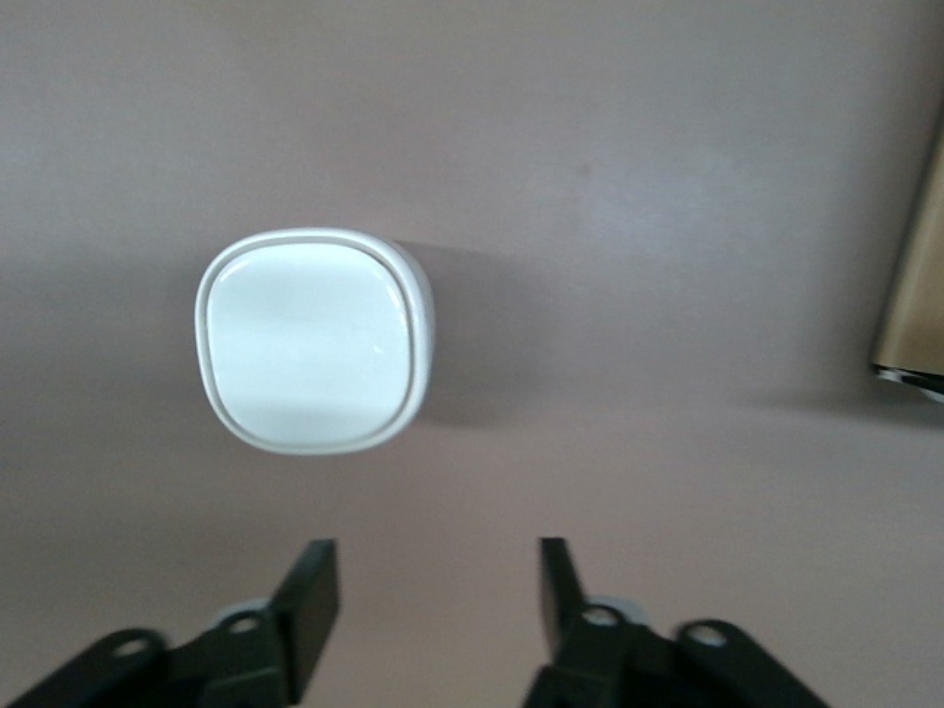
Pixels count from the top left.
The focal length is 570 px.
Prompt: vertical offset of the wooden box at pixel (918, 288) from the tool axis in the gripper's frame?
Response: In the end effector's frame, the vertical correction needed to align with the wooden box at pixel (918, 288) is 6.8 cm up.

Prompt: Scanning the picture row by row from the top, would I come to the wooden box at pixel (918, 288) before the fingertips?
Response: Yes.

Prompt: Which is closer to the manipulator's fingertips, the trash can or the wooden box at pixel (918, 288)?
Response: Weighing the trash can against the wooden box, the one closer to the hand is the trash can.

